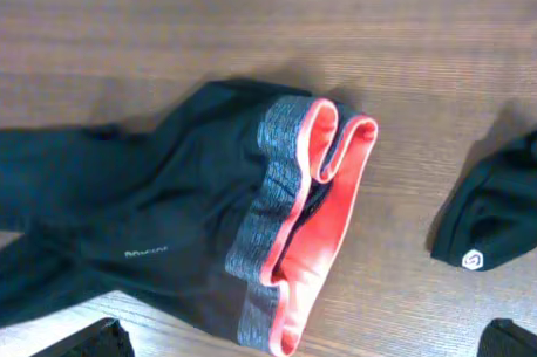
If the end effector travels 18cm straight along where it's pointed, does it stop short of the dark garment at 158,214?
yep
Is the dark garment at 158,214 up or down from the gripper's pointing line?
down
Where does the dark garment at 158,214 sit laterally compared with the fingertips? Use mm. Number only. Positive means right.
-136
